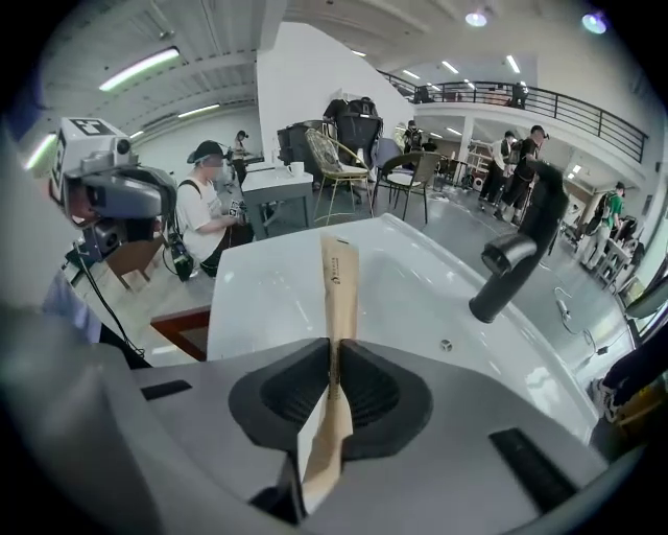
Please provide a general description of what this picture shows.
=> A gripper holds a flat brown paper-like item above a glossy white surface in a large indoor space, with chairs, equipment and several people in the background.
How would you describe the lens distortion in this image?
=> Strong wide-angle, fisheye-like distortion
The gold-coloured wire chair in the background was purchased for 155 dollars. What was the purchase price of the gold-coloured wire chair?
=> The gold-coloured wire chair was purchased for 155 dollars.
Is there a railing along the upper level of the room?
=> Yes, a dark railing runs along the upper level.
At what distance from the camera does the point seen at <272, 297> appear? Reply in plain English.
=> Its depth is about 22.1 cm.
